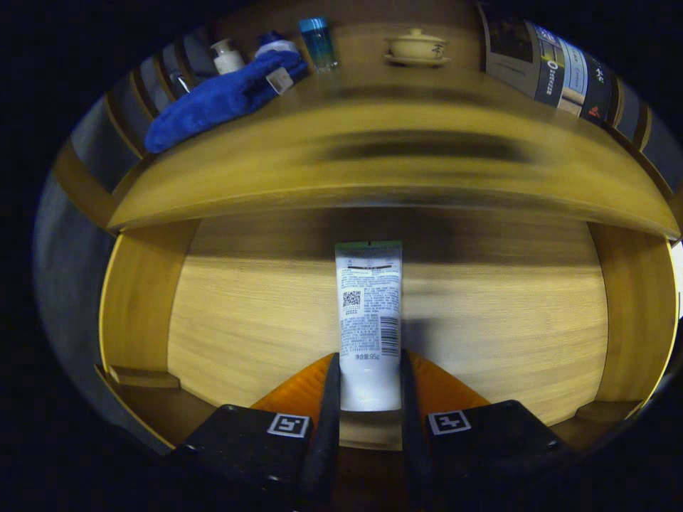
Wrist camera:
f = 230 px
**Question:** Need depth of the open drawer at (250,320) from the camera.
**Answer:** Somewhere near 0.211 m.

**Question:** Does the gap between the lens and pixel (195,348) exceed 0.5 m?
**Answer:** no

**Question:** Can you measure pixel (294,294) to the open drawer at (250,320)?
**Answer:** It's about 0.057 m.

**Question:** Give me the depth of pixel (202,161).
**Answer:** 0.145 m or so.

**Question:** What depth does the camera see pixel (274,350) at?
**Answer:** The camera is 0.194 m from pixel (274,350).

